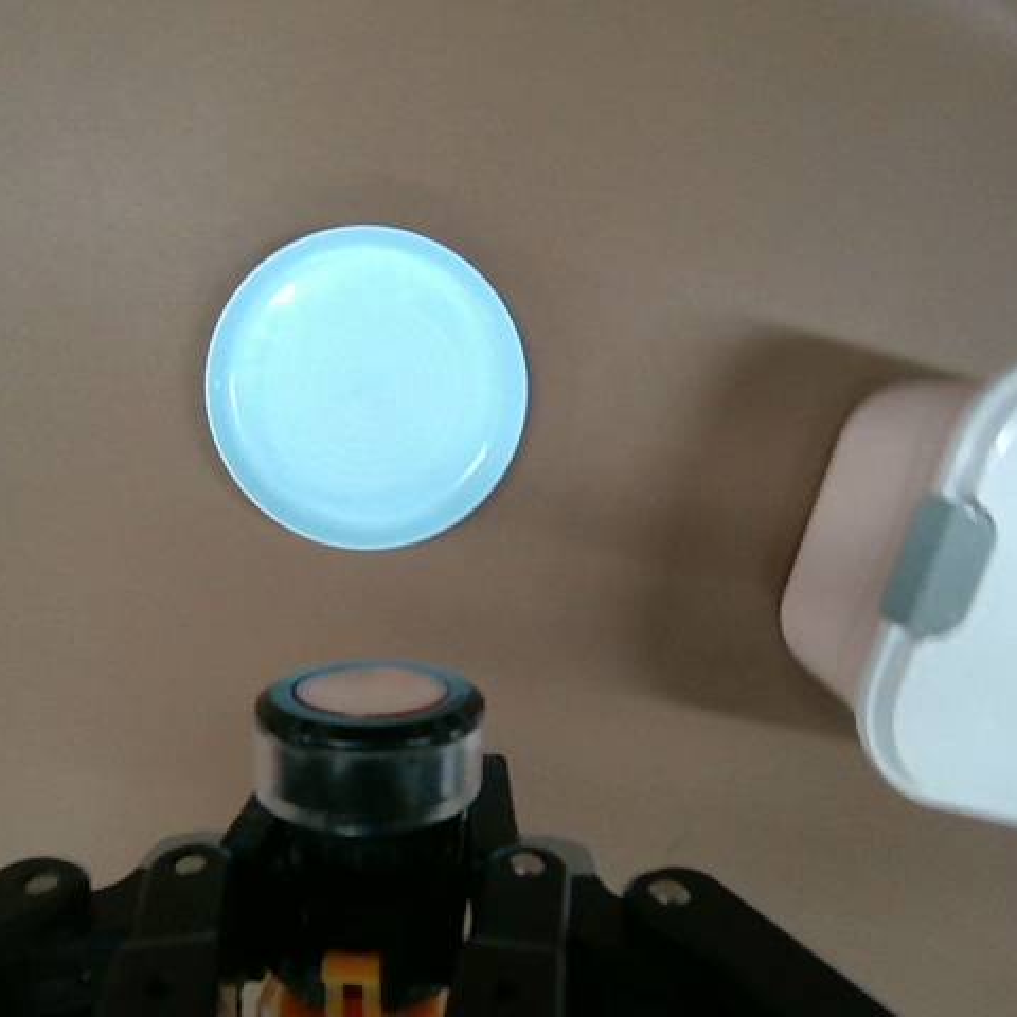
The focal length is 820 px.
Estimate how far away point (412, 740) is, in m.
0.116
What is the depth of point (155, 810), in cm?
53.6
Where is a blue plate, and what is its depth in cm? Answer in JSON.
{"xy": [367, 380], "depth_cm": 48.7}
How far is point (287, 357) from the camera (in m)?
0.480
